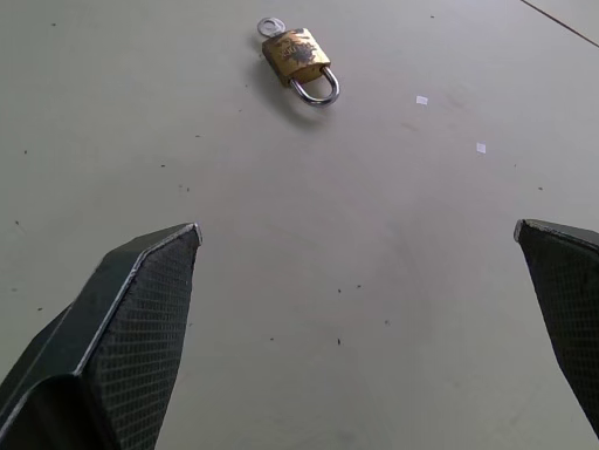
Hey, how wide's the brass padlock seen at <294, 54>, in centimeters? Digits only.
2.1
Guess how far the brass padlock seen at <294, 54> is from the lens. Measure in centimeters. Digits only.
19.4
